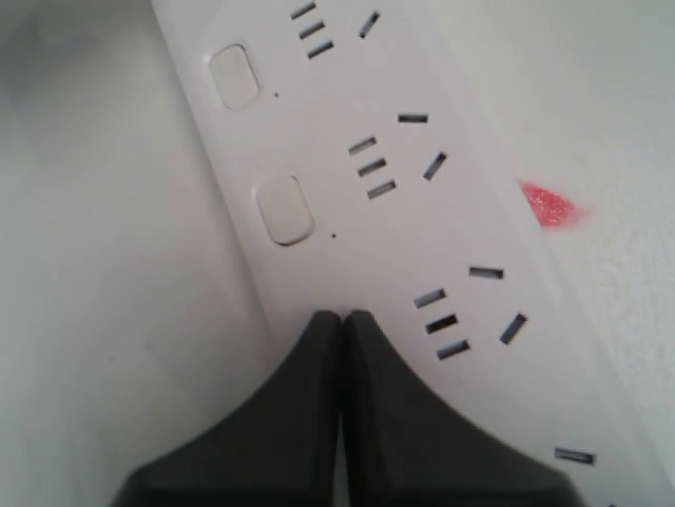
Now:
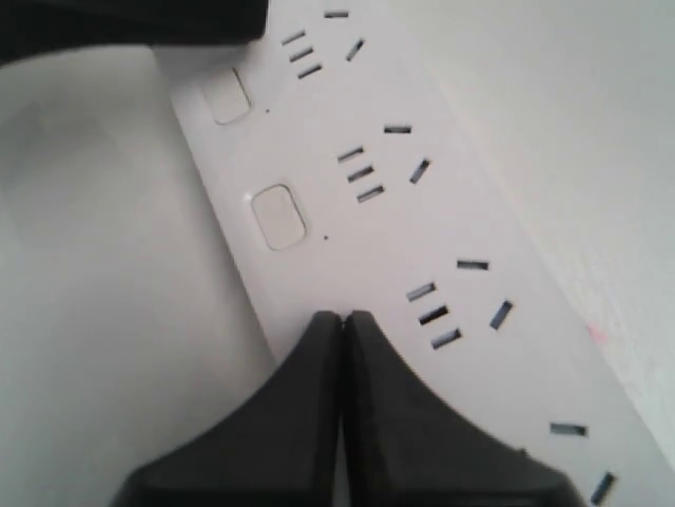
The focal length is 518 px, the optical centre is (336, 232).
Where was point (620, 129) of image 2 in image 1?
out of view
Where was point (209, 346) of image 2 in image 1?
[185, 223]
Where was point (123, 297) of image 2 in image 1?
[101, 179]
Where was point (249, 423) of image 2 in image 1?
on the gripper
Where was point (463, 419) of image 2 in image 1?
on the gripper
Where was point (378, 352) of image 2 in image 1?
on the gripper
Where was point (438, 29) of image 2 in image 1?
out of view
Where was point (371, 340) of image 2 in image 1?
on the gripper
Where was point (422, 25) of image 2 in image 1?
out of view
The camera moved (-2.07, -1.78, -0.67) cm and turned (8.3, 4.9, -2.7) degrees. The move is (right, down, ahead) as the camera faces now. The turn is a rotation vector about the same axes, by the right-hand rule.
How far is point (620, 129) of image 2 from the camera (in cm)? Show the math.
Match in image 1: out of view, so can't triangulate
Estimated depth ~ 15.7 cm
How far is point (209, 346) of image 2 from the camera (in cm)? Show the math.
Match in image 1: (185, 223)
Lens distortion: small
With the camera's turn undone = (185, 223) rotated by (-8.3, -4.9, 2.7) degrees = (133, 291)
Shift in x = 133 - 209 = -76 px
Pixels from centre = 133 - 336 = -203 px
Depth = (focal length * move right - pixels from centre * move ahead) / shift = (518 * (-2.07) - (-203) * (-0.67)) / (-76) = (-1072.26 - 136.01) / (-76) = -1208.27 / (-76) = 15.9 cm
